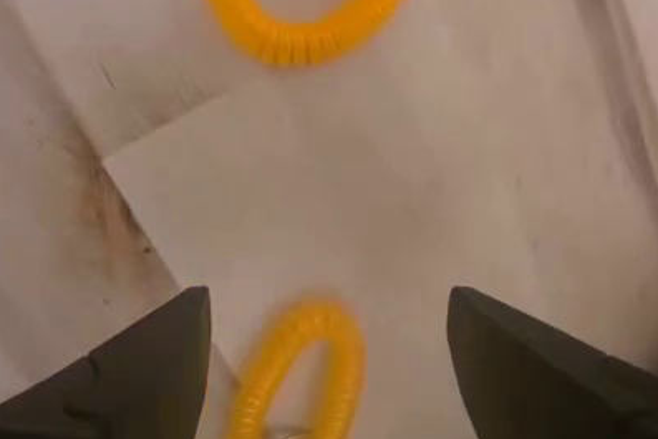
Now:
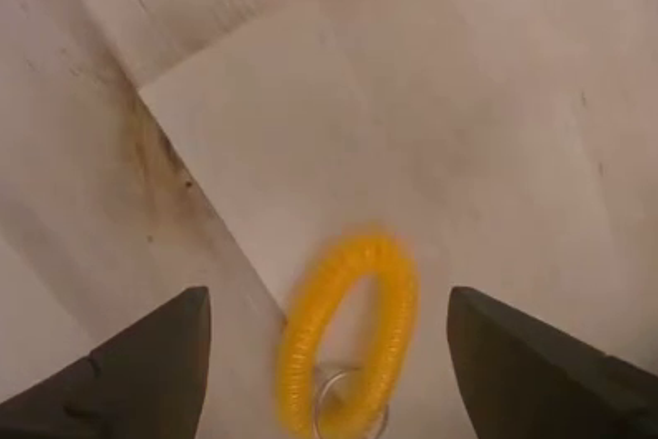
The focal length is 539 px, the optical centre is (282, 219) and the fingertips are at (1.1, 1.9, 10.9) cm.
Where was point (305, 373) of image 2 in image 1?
[255, 437]
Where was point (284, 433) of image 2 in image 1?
out of view
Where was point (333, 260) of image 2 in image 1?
[284, 326]
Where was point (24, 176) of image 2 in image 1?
out of view
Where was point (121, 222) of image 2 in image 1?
[79, 287]
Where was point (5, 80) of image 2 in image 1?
out of view
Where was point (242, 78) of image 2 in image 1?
[202, 152]
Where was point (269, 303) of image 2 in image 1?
[222, 369]
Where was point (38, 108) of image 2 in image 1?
[3, 174]
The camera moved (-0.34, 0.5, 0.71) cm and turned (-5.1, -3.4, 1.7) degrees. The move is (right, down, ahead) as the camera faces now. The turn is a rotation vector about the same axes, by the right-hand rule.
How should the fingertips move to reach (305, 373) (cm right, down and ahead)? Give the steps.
Match in image 1: (255, 437)
Lens distortion: small
With the camera's turn undone = (255, 437) rotated by (5.1, 3.4, -1.7) degrees = (293, 383)
Parallax in x = 293 - 305 = -12 px
Pixels from centre = 293 - 282 = 11 px
Depth = (focal length * move right - pixels from centre * move ahead) / parallax = (539 * (-0.34) - 11 * 0.71) / (-12) = (-183.26 - 7.81) / (-12) = -191.07 / (-12) = 15.9 cm
Right of the camera = (x - centre x) * depth / focal length = (305 - 282) * 15.9 / 539 = 0.7 cm
Down from the camera = (y - centre y) * depth / focal length = (373 - 219) * 15.9 / 539 = 4.5 cm
Offset = (right, down, depth) - fingertips = (0.7, 4.5, 15.9) - (1.1, 1.9, 10.9) = (-0.4, 2.6, 5.0) cm
Between the fingers? no
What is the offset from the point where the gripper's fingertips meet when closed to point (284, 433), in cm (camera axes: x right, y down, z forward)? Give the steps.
Match in image 1: out of view, so can't triangulate
Depth ≈ 16.0 cm
Right of the camera = (x - centre x) * depth / focal length = (284 - 282) * 16.0 / 539 = 0.1 cm
Down from the camera = (y - centre y) * depth / focal length = (433 - 219) * 16.0 / 539 = 6.4 cm
Offset = (right, down, depth) - fingertips = (0.1, 6.4, 16.0) - (1.1, 1.9, 10.9) = (-1.0, 4.5, 5.1) cm
Between the fingers? no
